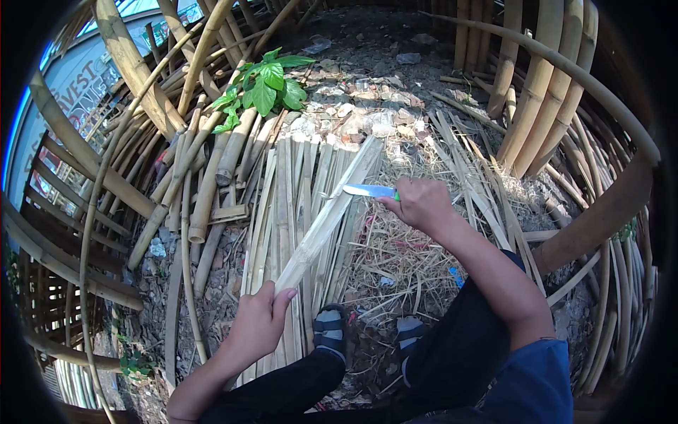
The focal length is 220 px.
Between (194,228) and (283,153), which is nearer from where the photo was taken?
(194,228)

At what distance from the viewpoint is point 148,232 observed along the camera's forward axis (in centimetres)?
83.9

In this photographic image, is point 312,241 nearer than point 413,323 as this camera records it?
Yes

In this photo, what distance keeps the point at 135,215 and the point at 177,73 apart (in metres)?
1.067

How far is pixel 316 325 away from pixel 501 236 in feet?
2.041

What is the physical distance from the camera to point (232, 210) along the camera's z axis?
0.768 metres

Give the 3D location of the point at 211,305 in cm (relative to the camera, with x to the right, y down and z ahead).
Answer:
(-49.1, 35.2, 71.2)

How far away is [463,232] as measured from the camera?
11.83 inches

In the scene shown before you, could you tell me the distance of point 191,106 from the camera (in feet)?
4.080

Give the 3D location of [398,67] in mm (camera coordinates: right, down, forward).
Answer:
(431, -1031, 1193)

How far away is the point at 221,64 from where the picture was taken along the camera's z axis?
136.2 cm

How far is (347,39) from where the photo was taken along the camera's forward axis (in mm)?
1541

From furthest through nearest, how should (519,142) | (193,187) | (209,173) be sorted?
(193,187) > (209,173) > (519,142)

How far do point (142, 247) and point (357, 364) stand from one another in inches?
46.95

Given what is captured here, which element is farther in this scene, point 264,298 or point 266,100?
point 266,100

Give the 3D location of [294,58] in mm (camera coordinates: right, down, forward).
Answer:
(-211, -805, 877)

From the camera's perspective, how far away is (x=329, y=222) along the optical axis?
318 millimetres

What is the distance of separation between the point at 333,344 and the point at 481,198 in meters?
0.674

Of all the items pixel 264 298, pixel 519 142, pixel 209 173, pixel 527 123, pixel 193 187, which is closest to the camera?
pixel 264 298

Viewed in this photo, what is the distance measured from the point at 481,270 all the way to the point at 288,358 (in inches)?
21.73

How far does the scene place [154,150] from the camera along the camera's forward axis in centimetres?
104.9

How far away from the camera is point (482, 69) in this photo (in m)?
1.009

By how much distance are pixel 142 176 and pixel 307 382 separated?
5.101 ft
